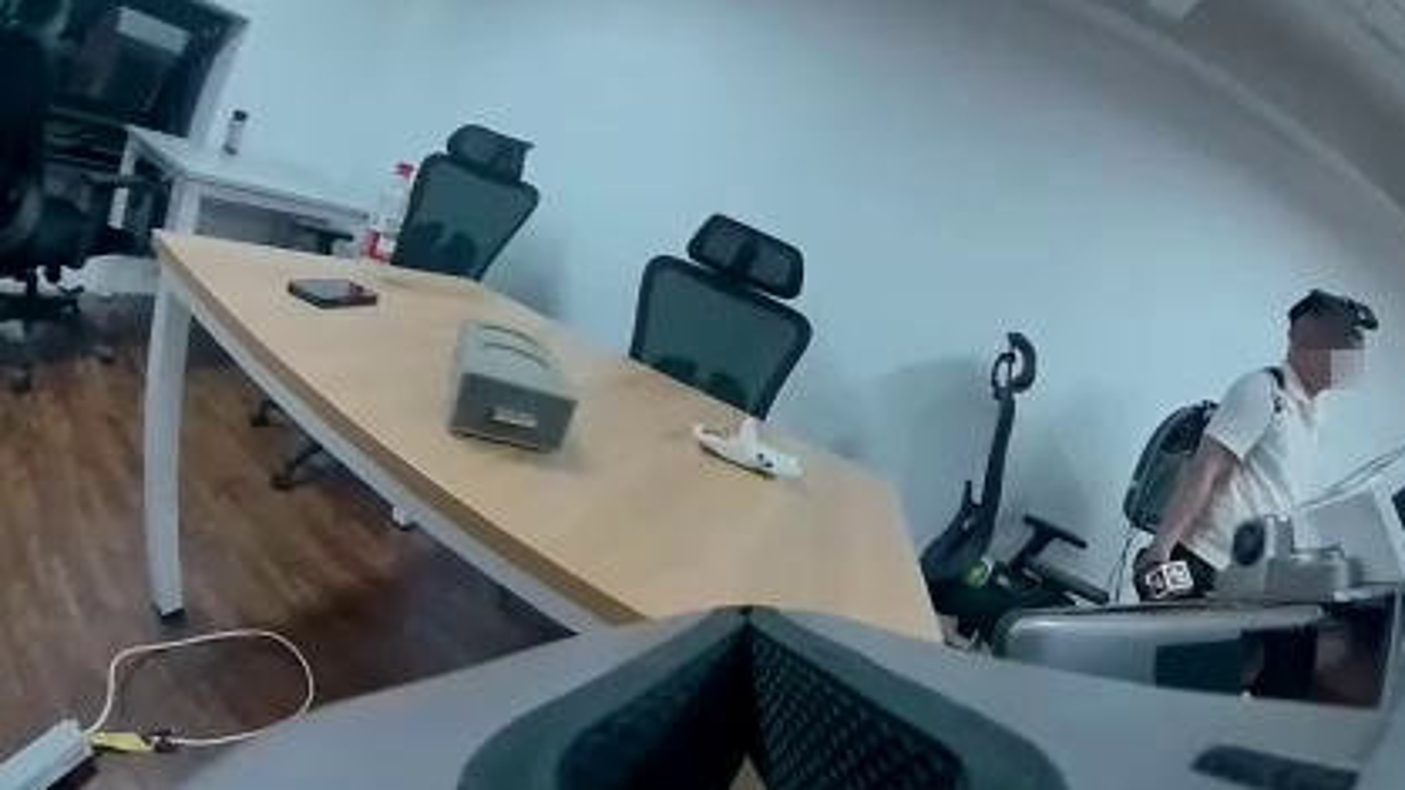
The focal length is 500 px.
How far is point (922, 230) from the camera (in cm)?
178.3
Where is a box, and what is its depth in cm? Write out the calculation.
Pixel: (515, 391)
Edge pixels: (453, 374), (575, 400)
Size in the image = √((575 - 453)² + (400 - 374)²) = 125 px
Real size ≈ 12.2 cm
Depth = focal length · real size / size in the image = 500 · 12.2 / 125 = 48.8 cm
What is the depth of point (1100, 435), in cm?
163.9
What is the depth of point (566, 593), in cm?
35.0
